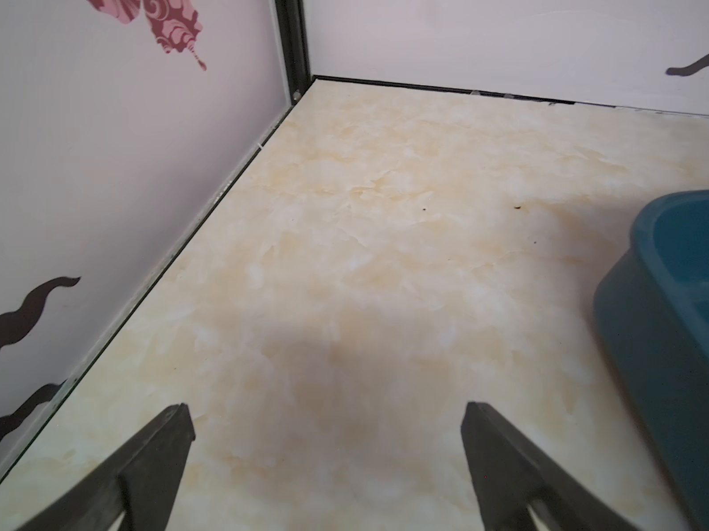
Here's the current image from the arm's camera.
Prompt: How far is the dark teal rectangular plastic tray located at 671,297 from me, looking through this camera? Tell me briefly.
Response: I'd estimate 129 millimetres.

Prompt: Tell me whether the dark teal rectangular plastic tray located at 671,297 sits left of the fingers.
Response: No.

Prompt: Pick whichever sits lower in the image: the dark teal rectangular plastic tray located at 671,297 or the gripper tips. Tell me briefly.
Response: The gripper tips are lower in the image.

